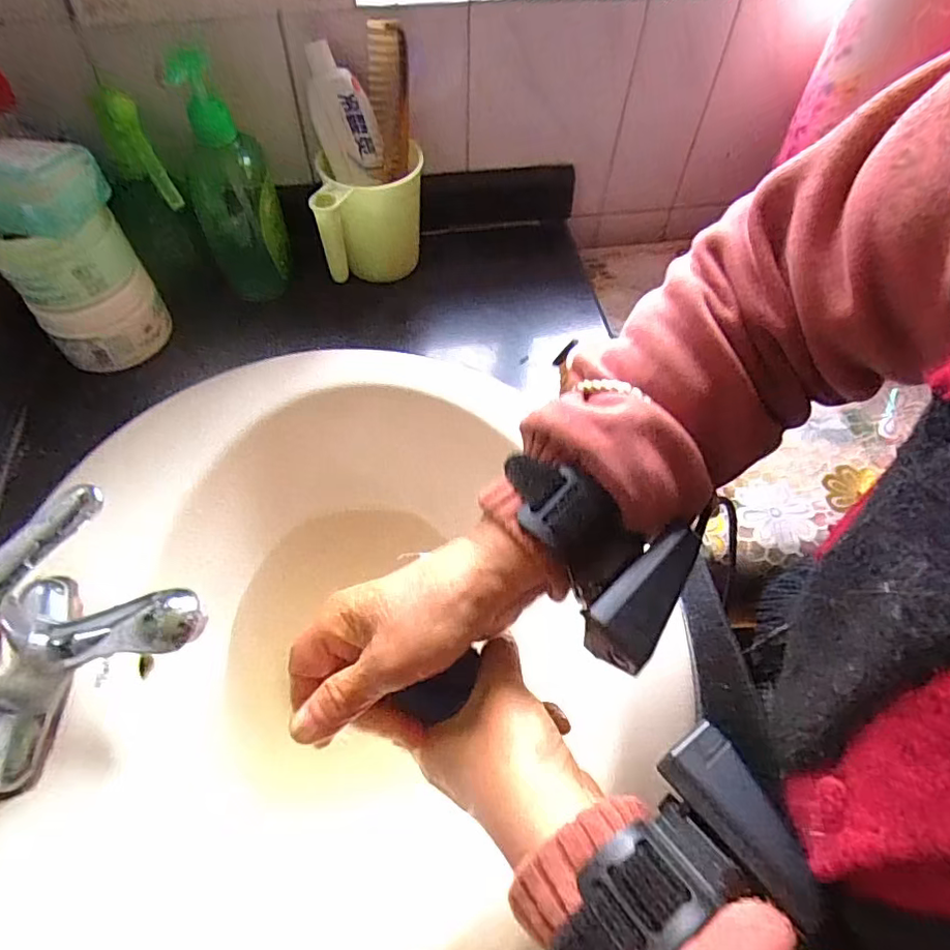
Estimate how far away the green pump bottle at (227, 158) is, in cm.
48.3
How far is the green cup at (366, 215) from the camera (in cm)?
51.9
